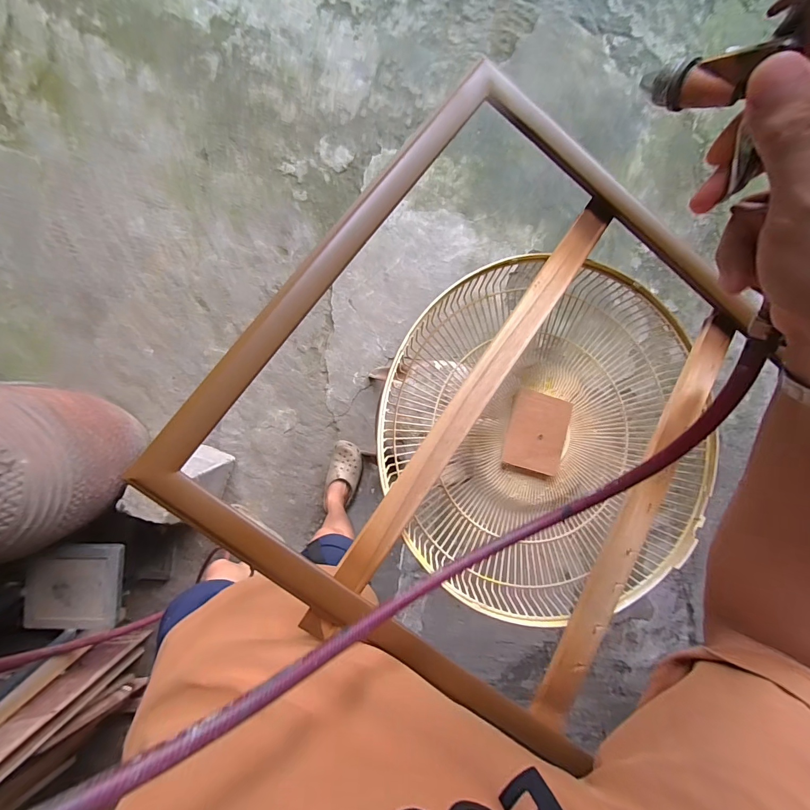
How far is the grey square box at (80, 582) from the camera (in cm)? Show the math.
Edges: (23, 587), (122, 587)
Real size ≈ 24.4 cm
Apparent size = 122 - 23 = 99 px
Focal length ≈ 390 px
Distance from the camera = focal length × real size / apparent size = 390 × 24.4 / 99 = 96.1 cm
